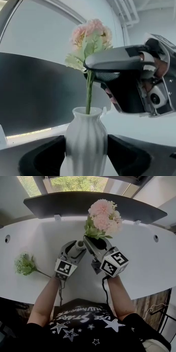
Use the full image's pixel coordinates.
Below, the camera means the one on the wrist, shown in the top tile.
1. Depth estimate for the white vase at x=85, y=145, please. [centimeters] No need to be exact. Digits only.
6
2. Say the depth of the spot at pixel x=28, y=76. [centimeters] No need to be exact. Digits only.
19
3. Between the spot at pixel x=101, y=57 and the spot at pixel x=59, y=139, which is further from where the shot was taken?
spot at pixel x=101, y=57
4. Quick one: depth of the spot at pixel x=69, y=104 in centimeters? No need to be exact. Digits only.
30
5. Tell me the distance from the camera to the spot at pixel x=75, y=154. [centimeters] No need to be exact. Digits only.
6
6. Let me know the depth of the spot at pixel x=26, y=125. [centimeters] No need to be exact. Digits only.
17
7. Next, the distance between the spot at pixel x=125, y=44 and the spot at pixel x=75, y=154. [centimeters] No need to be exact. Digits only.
199
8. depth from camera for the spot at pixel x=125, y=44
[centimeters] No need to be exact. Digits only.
154
